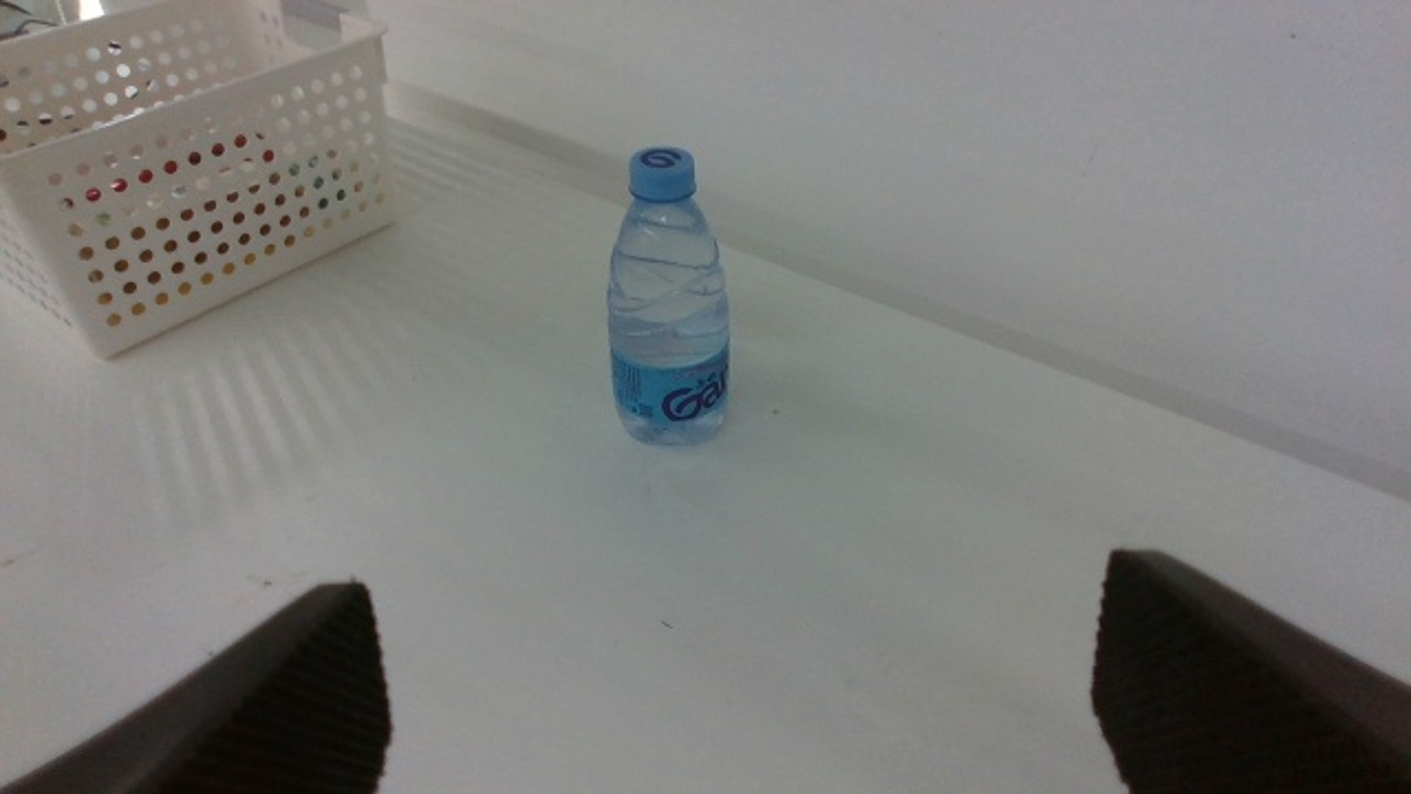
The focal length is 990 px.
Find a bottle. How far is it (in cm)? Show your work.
Location: (669, 309)
Edge pixels: (607, 296), (726, 296)
Size in the image = 726 - 607 = 119 px
Physical size ≈ 6.3 cm
Distance from the camera = focal length × physical size / size in the image = 990 × 6.3 / 119 = 52.4 cm
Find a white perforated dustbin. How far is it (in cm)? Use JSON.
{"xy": [199, 179], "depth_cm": 62.6}
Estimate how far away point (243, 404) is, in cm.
59.5
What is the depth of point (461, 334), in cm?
65.2
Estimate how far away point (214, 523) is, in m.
0.518
